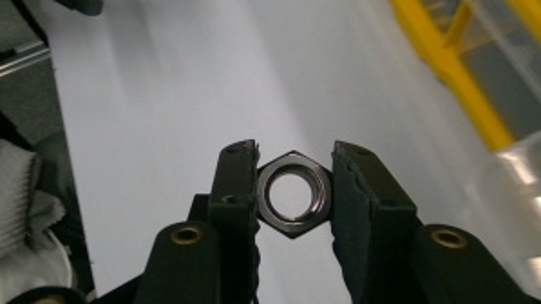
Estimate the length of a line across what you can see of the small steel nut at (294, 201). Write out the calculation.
Real size ~ 2.0 cm
Opposite edges: (294, 152), (294, 237)
Apparent size = 237 - 152 = 85 px
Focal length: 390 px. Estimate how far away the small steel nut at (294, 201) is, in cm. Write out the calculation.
Distance from the camera = focal length * real size / apparent size = 390 * 2.0 / 85 = 9.2 cm
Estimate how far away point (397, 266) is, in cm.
7.4
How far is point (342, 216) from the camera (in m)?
0.088
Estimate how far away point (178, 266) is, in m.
0.061
